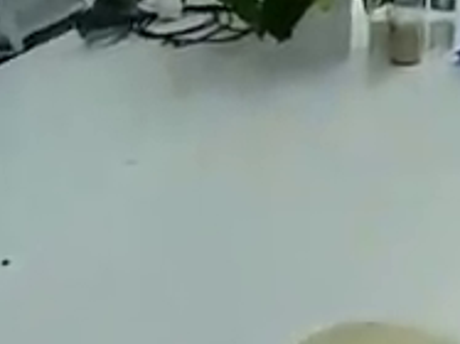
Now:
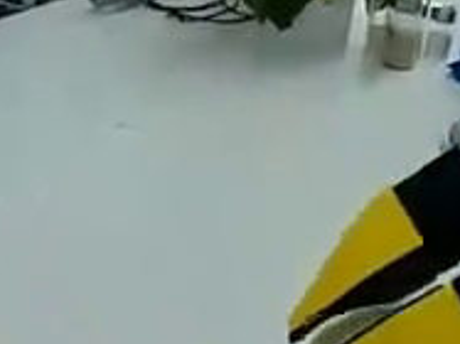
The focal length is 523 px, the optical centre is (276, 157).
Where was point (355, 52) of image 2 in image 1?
[359, 54]
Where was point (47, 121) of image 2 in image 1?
[54, 170]
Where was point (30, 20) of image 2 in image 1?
[22, 66]
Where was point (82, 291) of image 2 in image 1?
out of view
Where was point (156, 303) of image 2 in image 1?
out of view
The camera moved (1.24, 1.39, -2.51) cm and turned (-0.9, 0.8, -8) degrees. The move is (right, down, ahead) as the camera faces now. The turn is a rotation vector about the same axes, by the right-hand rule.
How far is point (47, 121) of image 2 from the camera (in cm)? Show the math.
Match in image 1: (54, 170)
Lens distortion: too large to triangulate
Depth by eye ≈ 63.9 cm
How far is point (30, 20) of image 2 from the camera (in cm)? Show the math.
Match in image 1: (22, 66)
Lens distortion: too large to triangulate
Depth by eye ≈ 97.8 cm
